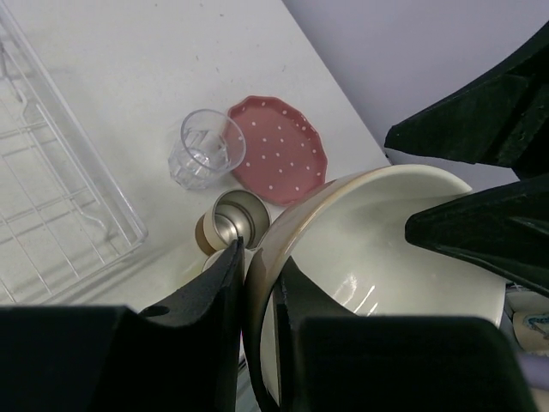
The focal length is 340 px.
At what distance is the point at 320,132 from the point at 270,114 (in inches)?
4.69

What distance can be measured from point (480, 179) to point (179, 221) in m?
0.603

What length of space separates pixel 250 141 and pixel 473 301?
1.416 feet

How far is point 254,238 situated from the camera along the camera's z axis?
0.441m

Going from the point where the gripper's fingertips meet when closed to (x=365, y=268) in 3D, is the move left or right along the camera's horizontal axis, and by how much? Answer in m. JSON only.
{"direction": "right", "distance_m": 0.055}

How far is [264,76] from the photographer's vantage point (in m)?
0.615

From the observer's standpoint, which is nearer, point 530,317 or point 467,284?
point 467,284

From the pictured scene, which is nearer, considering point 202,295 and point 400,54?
point 202,295

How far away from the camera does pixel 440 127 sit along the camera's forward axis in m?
0.188

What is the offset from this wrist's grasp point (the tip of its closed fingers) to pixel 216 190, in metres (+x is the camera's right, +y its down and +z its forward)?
(-0.076, -0.044, 0.340)

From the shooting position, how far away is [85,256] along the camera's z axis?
37.4 cm

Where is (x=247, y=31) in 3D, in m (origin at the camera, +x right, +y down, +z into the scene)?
(-0.049, -0.333, 0.628)

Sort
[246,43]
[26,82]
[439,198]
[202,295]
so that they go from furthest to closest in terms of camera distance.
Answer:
1. [246,43]
2. [26,82]
3. [439,198]
4. [202,295]

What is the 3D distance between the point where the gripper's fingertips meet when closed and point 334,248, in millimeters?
41

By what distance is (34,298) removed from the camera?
0.338 metres

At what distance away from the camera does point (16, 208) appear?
1.162 ft

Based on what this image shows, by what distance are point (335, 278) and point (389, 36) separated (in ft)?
2.112

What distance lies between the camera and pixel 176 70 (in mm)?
515

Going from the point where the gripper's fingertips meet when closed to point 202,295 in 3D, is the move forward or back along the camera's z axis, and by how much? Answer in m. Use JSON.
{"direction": "back", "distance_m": 0.063}

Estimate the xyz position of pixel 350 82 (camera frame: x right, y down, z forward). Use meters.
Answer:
(0.175, -0.285, 0.760)

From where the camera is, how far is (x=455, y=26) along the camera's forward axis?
0.582 metres

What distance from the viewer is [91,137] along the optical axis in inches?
16.45

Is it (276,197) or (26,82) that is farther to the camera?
(276,197)

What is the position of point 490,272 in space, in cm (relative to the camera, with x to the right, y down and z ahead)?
(9.7, 2.9, 14.9)

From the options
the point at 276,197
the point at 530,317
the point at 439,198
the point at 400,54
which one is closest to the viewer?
the point at 439,198

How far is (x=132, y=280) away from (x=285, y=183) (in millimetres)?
272

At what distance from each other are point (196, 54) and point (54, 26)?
0.195m
